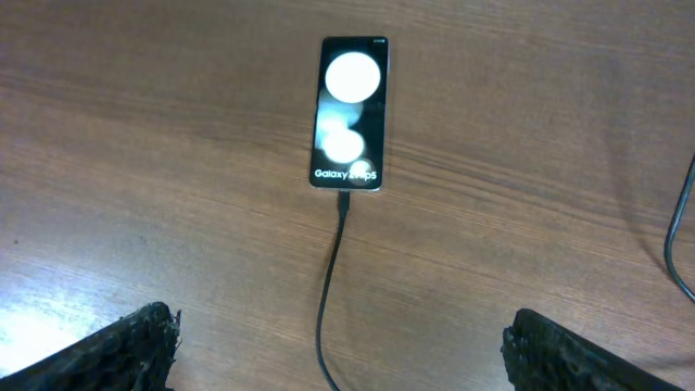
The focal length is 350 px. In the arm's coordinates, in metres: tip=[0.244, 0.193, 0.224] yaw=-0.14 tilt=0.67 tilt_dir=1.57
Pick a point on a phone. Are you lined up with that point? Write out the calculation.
Phone: pixel (345, 167)
Where the gripper would land if lowered straight down: (371, 292)
Gap right in the picture ≈ -0.025 m
Gap up in the picture ≈ 0.117 m
Picture right, in the arm's axes = (cos(yaw), sin(yaw)) = (cos(-0.14), sin(-0.14)) = (0.990, -0.140)
Picture up, in the arm's axes = (-sin(yaw), cos(yaw)) = (0.140, 0.990)
Move = gap right × picture right + gap up × picture up = -0.025 × (0.990, -0.140) + 0.117 × (0.140, 0.990) = (-0.008, 0.119) m
Target = tip + move = (0.244, 0.193) + (-0.008, 0.119) = (0.236, 0.312) m
Length of the move = √((-0.008)² + 0.119²) = 0.119 m
Lined up (within 0.02 m)? 0.119 ≥ 0.02, so no
